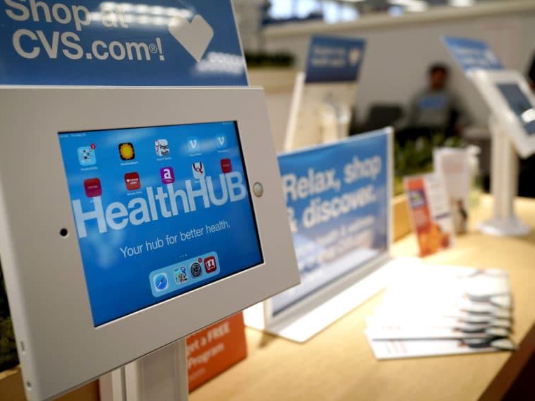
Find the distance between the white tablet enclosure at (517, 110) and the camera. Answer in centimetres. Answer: 195.6 centimetres
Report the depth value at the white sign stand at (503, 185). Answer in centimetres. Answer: 198.4 centimetres
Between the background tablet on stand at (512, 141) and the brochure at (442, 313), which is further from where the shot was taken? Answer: The background tablet on stand
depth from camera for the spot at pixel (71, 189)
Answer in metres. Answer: 1.017 metres
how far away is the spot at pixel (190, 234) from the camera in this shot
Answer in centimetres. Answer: 108.5 centimetres
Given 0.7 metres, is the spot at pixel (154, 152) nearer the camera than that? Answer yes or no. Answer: No
